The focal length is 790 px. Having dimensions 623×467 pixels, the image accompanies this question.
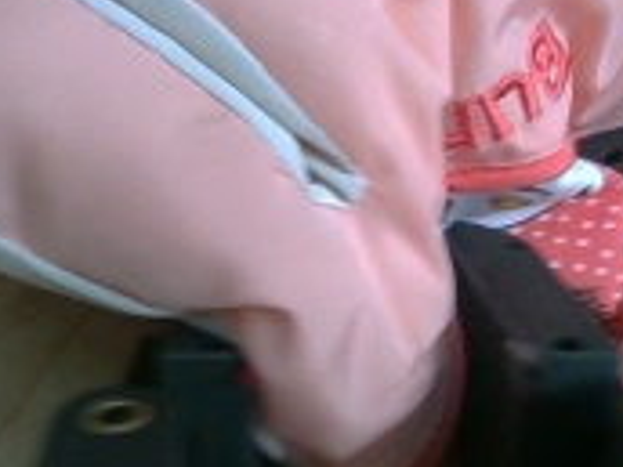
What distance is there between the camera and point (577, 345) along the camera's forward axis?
7.4 centimetres

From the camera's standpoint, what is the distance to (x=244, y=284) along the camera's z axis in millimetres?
75

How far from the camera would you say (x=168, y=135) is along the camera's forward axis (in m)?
0.07

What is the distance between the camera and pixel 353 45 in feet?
0.25

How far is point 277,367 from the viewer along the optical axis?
0.254ft

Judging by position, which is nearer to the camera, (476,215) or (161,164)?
(161,164)

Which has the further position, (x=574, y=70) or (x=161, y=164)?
(x=574, y=70)

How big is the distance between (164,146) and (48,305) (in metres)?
0.04

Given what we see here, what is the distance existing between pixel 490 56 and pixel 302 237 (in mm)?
30

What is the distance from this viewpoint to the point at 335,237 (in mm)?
77

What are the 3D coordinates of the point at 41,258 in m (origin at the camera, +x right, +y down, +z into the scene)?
(-0.026, 0.002, 0.076)

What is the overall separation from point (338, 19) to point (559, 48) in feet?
0.10

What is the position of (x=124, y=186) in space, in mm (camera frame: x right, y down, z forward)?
(-17, -4, 72)

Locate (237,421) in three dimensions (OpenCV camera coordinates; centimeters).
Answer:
(-0.7, 1.8, 7.5)

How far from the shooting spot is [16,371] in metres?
0.11

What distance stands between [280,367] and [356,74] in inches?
1.16

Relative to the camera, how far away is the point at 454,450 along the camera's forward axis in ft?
0.28

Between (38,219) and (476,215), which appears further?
(476,215)

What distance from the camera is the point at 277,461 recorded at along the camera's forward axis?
0.08 metres

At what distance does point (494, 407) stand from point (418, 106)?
31mm
